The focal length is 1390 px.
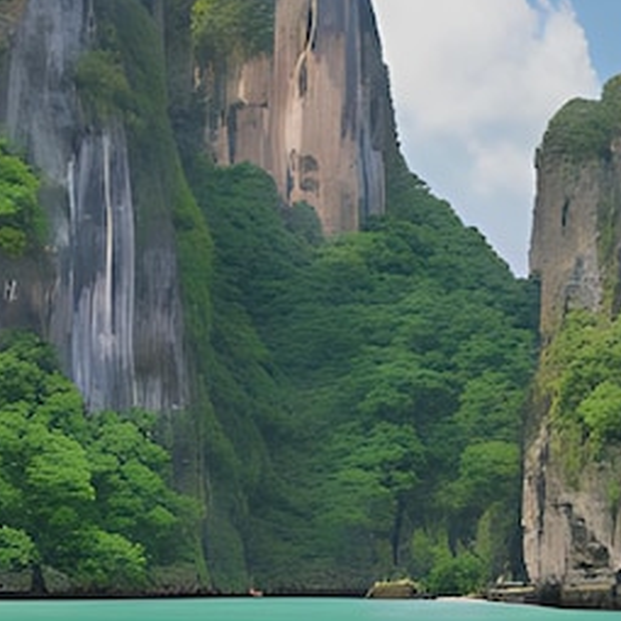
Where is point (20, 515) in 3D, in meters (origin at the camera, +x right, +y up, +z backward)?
(-13.59, -9.71, -66.58)

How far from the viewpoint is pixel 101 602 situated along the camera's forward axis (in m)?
64.5

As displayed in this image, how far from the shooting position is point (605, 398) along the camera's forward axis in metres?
70.1

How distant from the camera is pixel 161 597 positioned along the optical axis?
73544 millimetres

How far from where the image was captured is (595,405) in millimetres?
69975

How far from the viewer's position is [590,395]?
72.6 m

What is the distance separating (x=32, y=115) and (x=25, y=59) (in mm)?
3280

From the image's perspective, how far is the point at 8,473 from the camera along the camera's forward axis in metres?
66.5

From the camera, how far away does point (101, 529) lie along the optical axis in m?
70.5

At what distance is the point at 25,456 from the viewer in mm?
67545

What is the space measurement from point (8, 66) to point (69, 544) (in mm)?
27062

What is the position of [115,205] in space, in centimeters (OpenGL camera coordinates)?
(-1104, 590, -8191)

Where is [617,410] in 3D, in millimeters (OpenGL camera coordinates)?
(15486, -5015, -68861)

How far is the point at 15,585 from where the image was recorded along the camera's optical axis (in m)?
65.4
